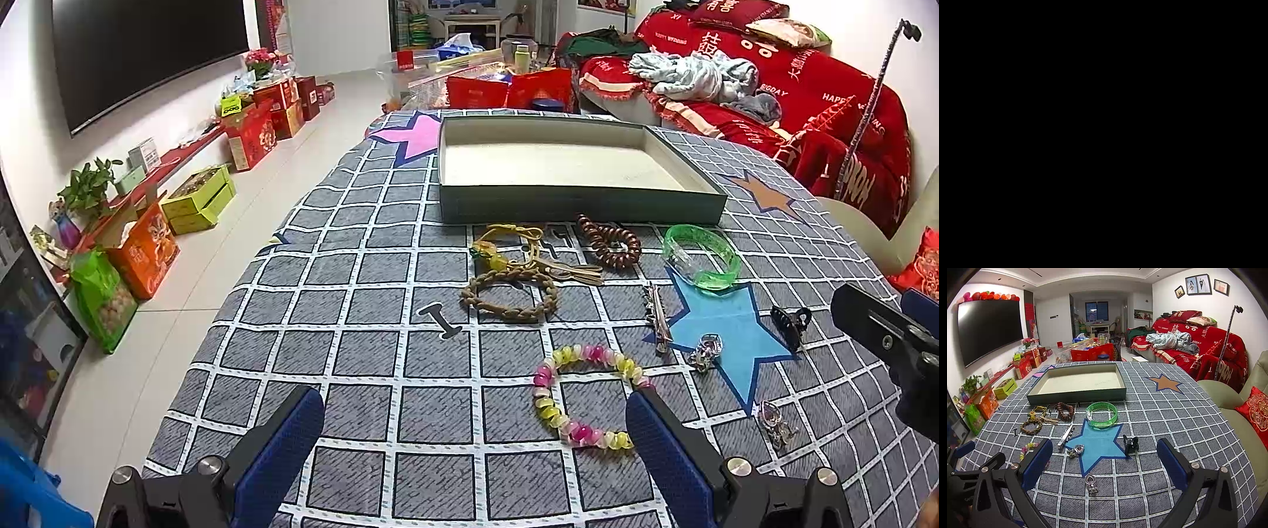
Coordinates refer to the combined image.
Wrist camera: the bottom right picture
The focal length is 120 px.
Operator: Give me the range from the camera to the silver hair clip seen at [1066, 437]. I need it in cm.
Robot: 23.2 cm
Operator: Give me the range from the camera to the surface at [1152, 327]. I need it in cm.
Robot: 252.8 cm
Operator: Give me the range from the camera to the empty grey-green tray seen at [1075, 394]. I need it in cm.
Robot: 31.7 cm
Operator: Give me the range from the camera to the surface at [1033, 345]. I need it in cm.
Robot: 226.1 cm
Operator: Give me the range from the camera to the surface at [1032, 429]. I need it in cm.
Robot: 25.4 cm
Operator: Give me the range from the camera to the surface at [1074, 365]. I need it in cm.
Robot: 47.7 cm
